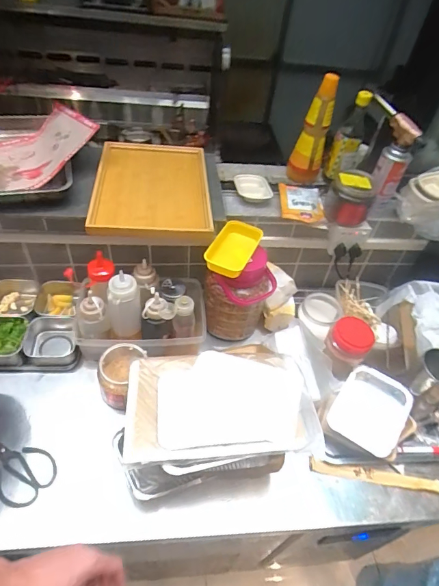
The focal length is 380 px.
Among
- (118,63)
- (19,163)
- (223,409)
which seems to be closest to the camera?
(223,409)

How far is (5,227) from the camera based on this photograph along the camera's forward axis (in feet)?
2.795

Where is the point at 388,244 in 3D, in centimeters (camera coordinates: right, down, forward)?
(45.5, -13.1, 102.9)

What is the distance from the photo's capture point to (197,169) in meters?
0.950

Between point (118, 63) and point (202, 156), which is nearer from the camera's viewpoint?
point (202, 156)

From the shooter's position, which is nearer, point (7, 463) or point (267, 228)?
point (7, 463)

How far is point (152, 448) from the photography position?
63.3cm

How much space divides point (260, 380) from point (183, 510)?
28.5 centimetres

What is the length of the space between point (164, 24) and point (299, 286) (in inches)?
57.73

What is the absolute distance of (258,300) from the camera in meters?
0.861

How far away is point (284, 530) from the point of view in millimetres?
718

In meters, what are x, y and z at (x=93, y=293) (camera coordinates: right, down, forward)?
(-0.264, 0.001, 0.800)

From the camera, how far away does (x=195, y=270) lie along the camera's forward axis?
1025 mm

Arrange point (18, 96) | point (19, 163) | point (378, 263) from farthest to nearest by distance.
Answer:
point (18, 96) > point (378, 263) > point (19, 163)

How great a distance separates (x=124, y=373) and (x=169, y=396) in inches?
6.44

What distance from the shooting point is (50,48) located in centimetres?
156.9

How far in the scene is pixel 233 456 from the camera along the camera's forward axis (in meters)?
0.643

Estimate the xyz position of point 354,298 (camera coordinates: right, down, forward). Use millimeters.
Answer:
(370, 16, 1050)

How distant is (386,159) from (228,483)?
2.594ft

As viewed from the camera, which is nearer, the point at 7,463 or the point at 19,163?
the point at 7,463

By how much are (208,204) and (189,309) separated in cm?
25.4

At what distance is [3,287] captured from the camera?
2.991 feet

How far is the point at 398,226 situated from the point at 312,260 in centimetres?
23.9
